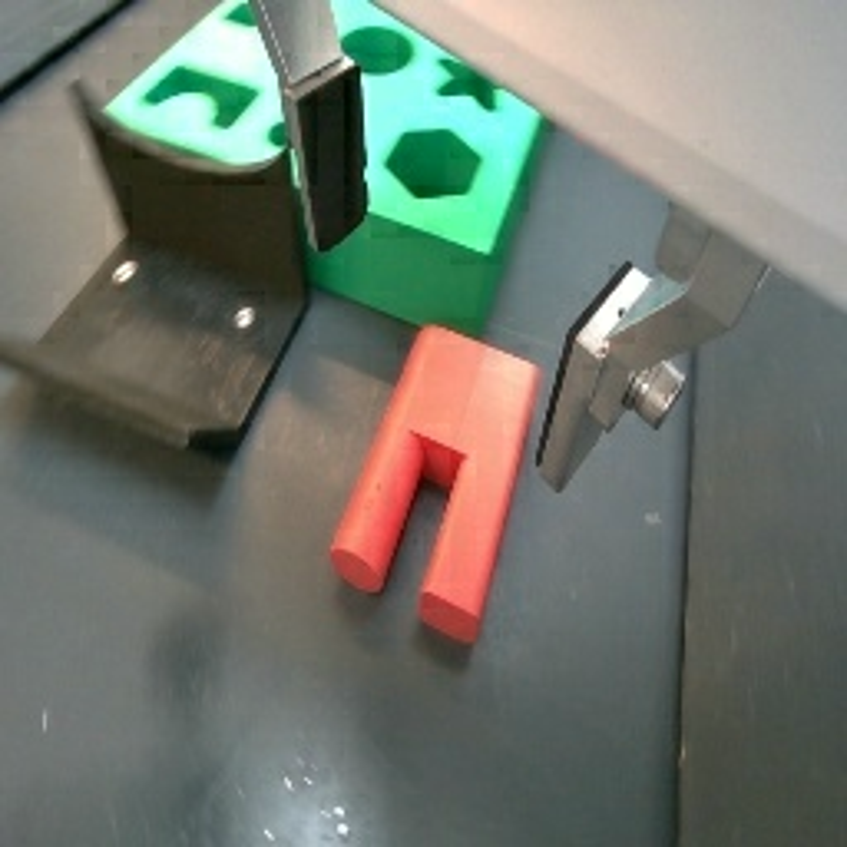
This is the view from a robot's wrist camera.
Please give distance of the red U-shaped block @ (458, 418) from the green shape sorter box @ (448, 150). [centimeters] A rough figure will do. 13 cm
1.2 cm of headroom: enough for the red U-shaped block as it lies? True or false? false
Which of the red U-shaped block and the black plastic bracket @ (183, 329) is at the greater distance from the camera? the black plastic bracket
